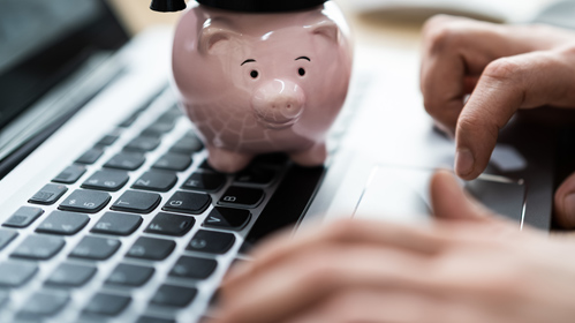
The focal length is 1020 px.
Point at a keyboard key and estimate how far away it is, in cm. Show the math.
Location: (38, 247)
Edge pixels: (12, 253), (63, 242)
Size in pixels = √((63 - 12)² + (253 - 242)²) = 52 px
True size ≈ 1.8 cm
Depth = focal length × true size / size in pixels = 1020 × 1.8 / 52 = 35.3 cm
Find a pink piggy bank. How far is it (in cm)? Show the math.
Location: (263, 81)
Edge pixels: (173, 76), (348, 81)
Size in pixels = √((348 - 173)² + (81 - 76)²) = 175 px
True size ≈ 6.6 cm
Depth = focal length × true size / size in pixels = 1020 × 6.6 / 175 = 38.5 cm
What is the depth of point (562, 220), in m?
0.400
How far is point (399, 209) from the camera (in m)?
0.400
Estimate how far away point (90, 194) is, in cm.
38.8
